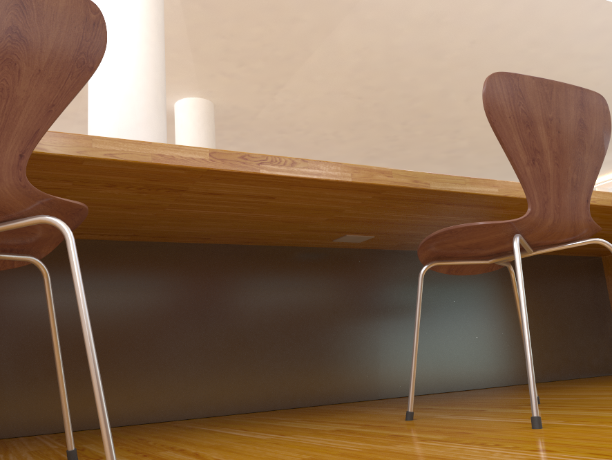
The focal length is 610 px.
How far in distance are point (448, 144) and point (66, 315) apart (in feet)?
23.3

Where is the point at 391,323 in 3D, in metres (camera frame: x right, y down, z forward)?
(0.32, 0.35, 2.33)

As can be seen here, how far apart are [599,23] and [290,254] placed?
15.6 feet

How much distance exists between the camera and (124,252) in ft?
6.27

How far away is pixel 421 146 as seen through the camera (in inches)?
324

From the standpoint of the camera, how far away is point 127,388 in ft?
5.98

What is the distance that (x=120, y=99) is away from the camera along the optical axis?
3.24 metres

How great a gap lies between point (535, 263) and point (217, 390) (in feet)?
5.26

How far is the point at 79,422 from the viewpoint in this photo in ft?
5.71

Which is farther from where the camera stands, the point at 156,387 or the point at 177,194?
the point at 156,387

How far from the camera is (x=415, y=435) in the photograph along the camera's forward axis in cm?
110

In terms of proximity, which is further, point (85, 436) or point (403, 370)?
point (403, 370)

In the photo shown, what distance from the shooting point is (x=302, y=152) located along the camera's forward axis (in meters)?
8.17

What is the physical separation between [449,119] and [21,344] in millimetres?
6528

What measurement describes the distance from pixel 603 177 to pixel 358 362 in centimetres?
896

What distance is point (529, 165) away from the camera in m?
1.26

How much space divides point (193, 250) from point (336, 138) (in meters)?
5.97

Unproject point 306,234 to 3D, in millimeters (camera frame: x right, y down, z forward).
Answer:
(1, 16, 2031)

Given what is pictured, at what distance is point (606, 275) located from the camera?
118 inches

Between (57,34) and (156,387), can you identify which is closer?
(57,34)

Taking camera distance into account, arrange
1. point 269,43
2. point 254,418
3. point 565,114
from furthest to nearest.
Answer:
1. point 269,43
2. point 254,418
3. point 565,114

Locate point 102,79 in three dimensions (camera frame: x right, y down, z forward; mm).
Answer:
(-1097, -812, 3280)

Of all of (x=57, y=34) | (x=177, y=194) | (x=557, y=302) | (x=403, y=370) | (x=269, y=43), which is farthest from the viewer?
(x=269, y=43)
